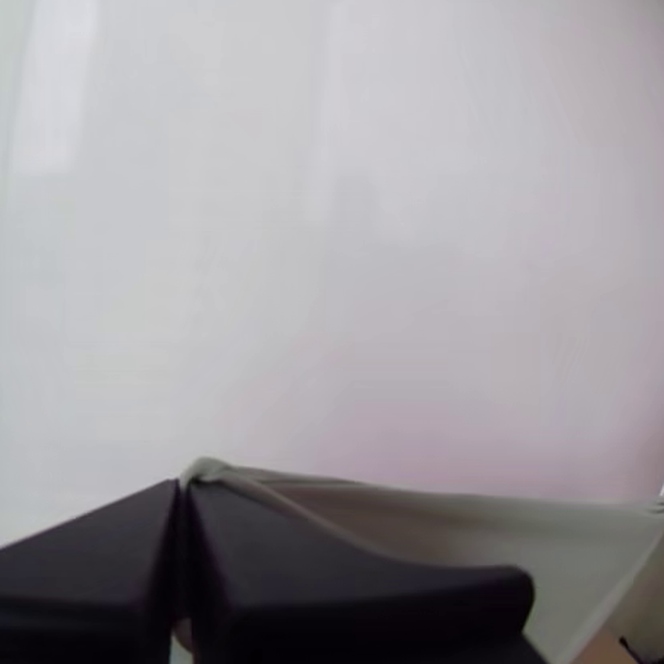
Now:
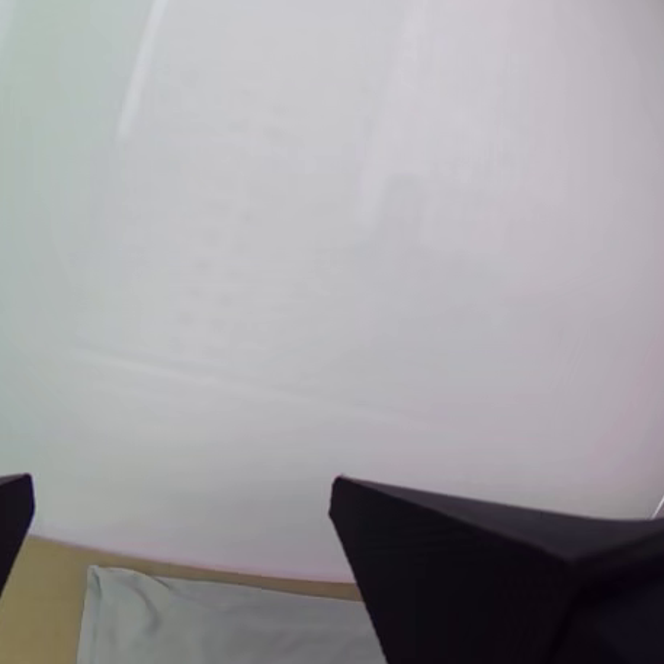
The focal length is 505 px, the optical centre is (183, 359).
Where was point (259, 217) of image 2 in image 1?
[160, 391]
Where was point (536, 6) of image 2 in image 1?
[481, 38]
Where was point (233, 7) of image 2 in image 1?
[87, 138]
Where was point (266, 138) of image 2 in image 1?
[154, 300]
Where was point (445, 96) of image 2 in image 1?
[374, 190]
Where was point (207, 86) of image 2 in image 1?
[71, 250]
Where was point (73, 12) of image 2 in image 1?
out of view
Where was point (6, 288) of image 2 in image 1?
out of view
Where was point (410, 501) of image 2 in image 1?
on the gripper
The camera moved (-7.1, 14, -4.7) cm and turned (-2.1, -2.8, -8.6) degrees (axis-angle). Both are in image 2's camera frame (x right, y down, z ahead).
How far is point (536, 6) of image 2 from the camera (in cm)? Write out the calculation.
In image 1: (481, 38)
Lens distortion: too large to triangulate
Estimated depth: about 35.1 cm
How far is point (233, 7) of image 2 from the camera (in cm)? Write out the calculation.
In image 1: (87, 138)
Lens distortion: too large to triangulate
Estimated depth: about 36.6 cm
